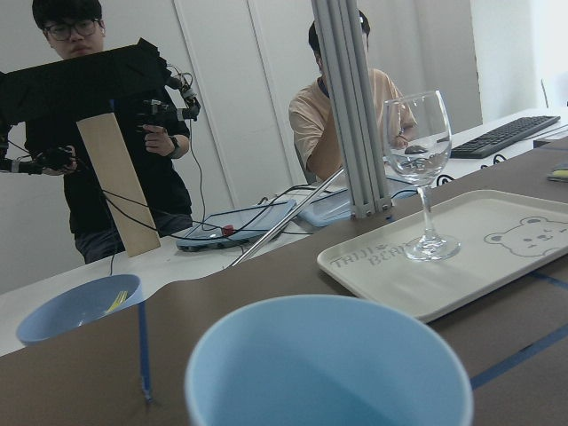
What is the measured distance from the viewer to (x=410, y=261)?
20.81 inches

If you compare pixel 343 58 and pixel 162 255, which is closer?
pixel 343 58

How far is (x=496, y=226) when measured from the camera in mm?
547

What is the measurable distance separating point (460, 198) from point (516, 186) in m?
0.097

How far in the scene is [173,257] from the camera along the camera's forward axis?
43.95 inches

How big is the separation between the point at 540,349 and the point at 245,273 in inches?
14.94

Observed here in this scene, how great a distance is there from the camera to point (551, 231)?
0.487 m

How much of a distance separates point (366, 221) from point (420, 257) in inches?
6.62

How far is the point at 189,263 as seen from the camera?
3.448ft

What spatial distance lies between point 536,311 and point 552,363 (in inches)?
2.93

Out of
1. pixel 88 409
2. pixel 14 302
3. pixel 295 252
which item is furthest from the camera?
pixel 14 302

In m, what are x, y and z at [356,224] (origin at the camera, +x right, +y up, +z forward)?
(0.119, -0.014, 0.685)

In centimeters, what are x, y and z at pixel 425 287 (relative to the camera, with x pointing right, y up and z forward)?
(15.7, -8.1, 45.9)

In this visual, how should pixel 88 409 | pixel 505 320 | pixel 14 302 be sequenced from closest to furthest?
pixel 505 320 < pixel 88 409 < pixel 14 302

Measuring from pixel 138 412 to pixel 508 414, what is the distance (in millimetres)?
303

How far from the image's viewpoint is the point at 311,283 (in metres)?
0.537

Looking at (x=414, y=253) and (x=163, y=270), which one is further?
(x=163, y=270)

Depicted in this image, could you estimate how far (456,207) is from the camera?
64.0 centimetres

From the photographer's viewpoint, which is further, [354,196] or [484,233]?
[354,196]

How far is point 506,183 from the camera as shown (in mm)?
680

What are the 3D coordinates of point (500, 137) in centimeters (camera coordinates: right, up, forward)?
(69.3, 25.2, 132.6)

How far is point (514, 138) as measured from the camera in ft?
4.254

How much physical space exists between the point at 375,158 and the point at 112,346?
0.474 metres
